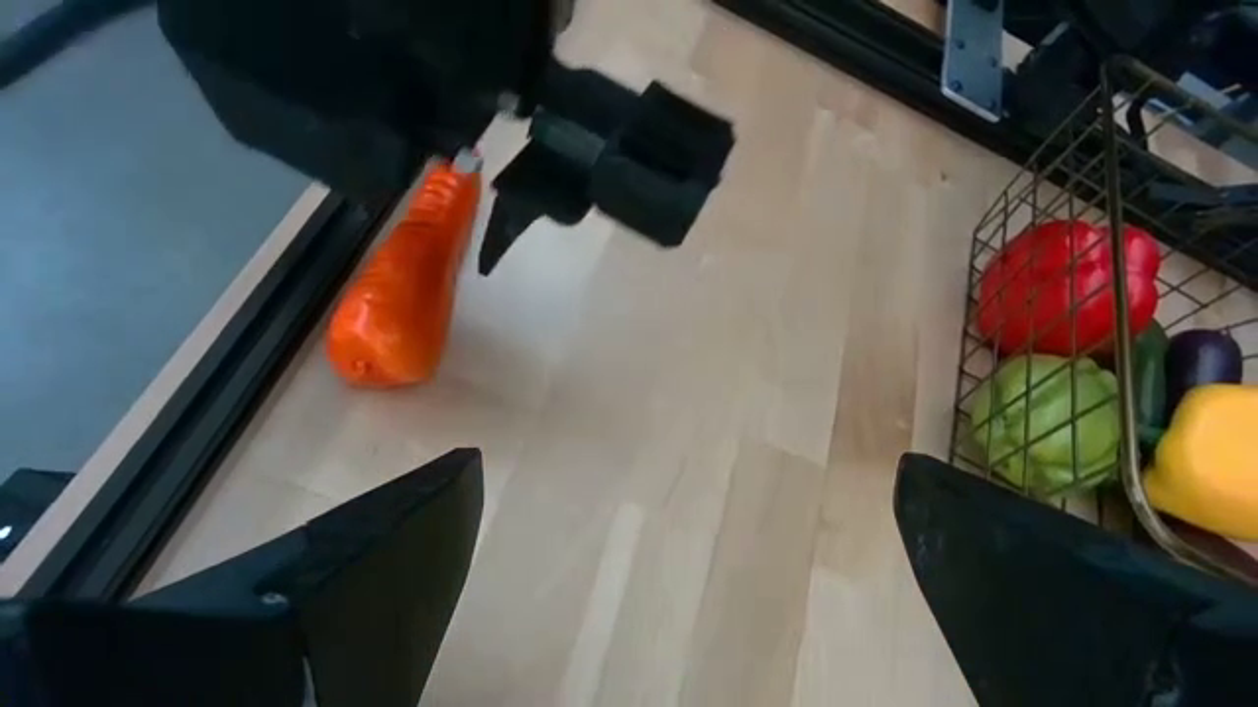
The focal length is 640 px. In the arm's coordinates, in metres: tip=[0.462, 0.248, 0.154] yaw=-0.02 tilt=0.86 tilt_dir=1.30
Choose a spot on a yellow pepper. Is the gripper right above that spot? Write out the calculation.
Yellow pepper: pixel (1203, 474)
Where the gripper would land: (548, 591)
Gap right in the image ≈ 0.297 m
Gap up in the image ≈ 0.054 m
Image right, in the arm's axes = (cos(yaw), sin(yaw)) = (cos(-0.02), sin(-0.02)) = (1.000, -0.020)
Image up, in the arm's axes = (-sin(yaw), cos(yaw)) = (0.020, 1.000)
Move = gap right · image right + gap up · image up = 0.297 · (1.000, -0.020) + 0.054 · (0.020, 1.000) = (0.298, 0.048) m
New position = tip + move = (0.462, 0.248) + (0.298, 0.048) = (0.760, 0.296) m
Distance to move = √(0.298² + 0.048²) = 0.302 m
Lined up (within 0.02 m)? 0.302 ≥ 0.02, so no
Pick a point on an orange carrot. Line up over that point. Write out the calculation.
Orange carrot: pixel (390, 317)
Where the gripper would land: (548, 591)
Gap right in the image ≈ -0.072 m
Gap up in the image ≈ 0.091 m
Image right, in the arm's axes = (cos(yaw), sin(yaw)) = (cos(-0.02), sin(-0.02)) = (1.000, -0.020)
Image up, in the arm's axes = (-sin(yaw), cos(yaw)) = (0.020, 1.000)
Move = gap right · image right + gap up · image up = -0.072 · (1.000, -0.020) + 0.091 · (0.020, 1.000) = (-0.070, 0.092) m
New position = tip + move = (0.462, 0.248) + (-0.070, 0.092) = (0.392, 0.340) m
Distance to move = √((-0.070)² + 0.092²) = 0.116 m
Lined up already (within 0.02 m)? 0.116 ≥ 0.02, so no
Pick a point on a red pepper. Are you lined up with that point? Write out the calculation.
Red pepper: pixel (1042, 303)
Where the gripper would land: (548, 591)
Gap right in the image ≈ 0.248 m
Gap up in the image ≈ 0.147 m
Image right, in the arm's axes = (cos(yaw), sin(yaw)) = (cos(-0.02), sin(-0.02)) = (1.000, -0.020)
Image up, in the arm's axes = (-sin(yaw), cos(yaw)) = (0.020, 1.000)
Move = gap right · image right + gap up · image up = 0.248 · (1.000, -0.020) + 0.147 · (0.020, 1.000) = (0.251, 0.142) m
New position = tip + move = (0.462, 0.248) + (0.251, 0.142) = (0.713, 0.390) m
Distance to move = √(0.251² + 0.142²) = 0.288 m
Lined up (within 0.02 m)? 0.288 ≥ 0.02, so no
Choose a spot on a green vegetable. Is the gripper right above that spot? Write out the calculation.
Green vegetable: pixel (1042, 444)
Where the gripper would land: (548, 591)
Gap right in the image ≈ 0.225 m
Gap up in the image ≈ 0.068 m
Image right, in the arm's axes = (cos(yaw), sin(yaw)) = (cos(-0.02), sin(-0.02)) = (1.000, -0.020)
Image up, in the arm's axes = (-sin(yaw), cos(yaw)) = (0.020, 1.000)
Move = gap right · image right + gap up · image up = 0.225 · (1.000, -0.020) + 0.068 · (0.020, 1.000) = (0.226, 0.064) m
New position = tip + move = (0.462, 0.248) + (0.226, 0.064) = (0.688, 0.312) m
Distance to move = √(0.226² + 0.064²) = 0.235 m
Lined up (within 0.02 m)? 0.235 ≥ 0.02, so no
